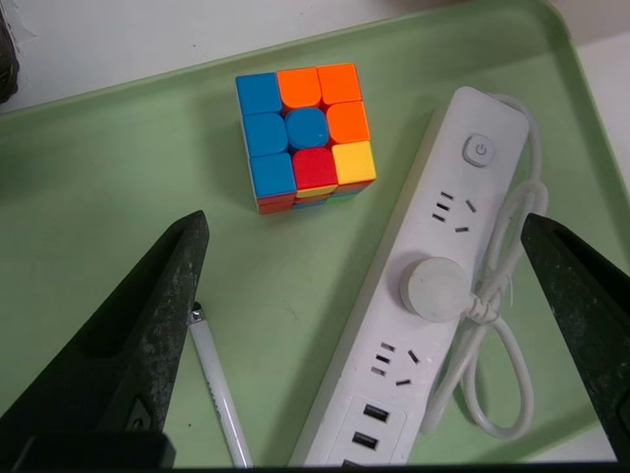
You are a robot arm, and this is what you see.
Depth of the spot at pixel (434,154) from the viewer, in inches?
approx. 8.8 in
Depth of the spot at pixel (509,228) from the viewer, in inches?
approx. 10.1 in
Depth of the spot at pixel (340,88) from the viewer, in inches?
approx. 7.7 in
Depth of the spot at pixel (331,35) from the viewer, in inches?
approx. 9.9 in
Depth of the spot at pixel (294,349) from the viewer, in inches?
approx. 9.3 in
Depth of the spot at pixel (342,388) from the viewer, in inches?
approx. 8.2 in
